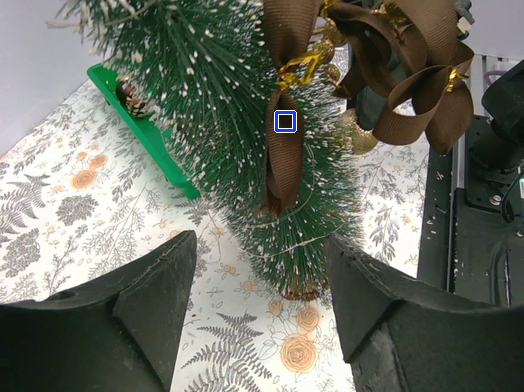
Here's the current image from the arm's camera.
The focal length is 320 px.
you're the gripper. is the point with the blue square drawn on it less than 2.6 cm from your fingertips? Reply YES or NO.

NO

